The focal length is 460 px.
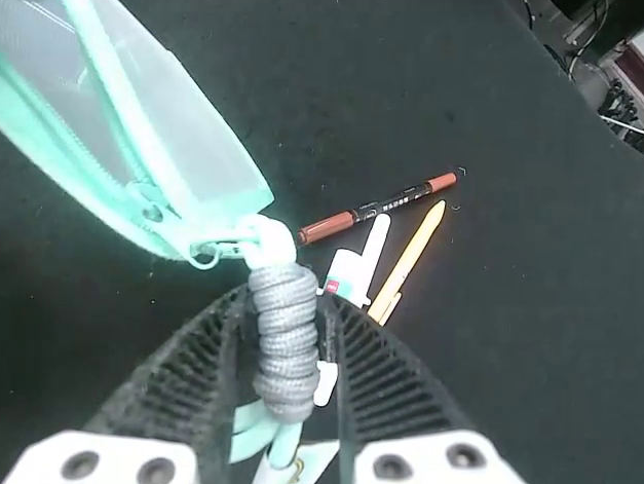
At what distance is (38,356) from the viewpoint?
0.269 meters

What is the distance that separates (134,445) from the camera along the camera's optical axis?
77mm

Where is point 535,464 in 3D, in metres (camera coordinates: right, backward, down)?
(0.157, -0.339, 0.164)

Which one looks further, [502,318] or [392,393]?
[502,318]

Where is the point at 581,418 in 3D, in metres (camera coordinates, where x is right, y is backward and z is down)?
(0.202, -0.357, 0.137)

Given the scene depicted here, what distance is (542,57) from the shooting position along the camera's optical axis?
0.418m

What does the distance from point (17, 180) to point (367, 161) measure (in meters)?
0.229

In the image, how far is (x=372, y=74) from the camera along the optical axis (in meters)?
0.366

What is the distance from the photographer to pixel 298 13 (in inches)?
14.16

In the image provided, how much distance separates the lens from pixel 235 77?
0.335 m

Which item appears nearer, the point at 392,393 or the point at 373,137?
the point at 392,393

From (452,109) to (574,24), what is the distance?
1.102 metres

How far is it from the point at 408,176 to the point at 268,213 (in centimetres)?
11.4

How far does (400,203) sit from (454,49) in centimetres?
15.2

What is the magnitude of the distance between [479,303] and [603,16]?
3.970 ft

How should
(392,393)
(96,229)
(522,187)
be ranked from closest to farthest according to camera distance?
(392,393) → (96,229) → (522,187)

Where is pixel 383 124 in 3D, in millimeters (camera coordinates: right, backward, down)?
(48, -360, -91)

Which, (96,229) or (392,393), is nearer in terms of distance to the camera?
(392,393)

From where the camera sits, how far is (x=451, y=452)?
7.7 centimetres

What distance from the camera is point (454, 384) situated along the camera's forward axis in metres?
0.333

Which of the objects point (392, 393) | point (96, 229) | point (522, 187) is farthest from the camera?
point (522, 187)

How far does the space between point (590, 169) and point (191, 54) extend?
0.345 metres

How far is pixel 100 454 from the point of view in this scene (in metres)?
0.074
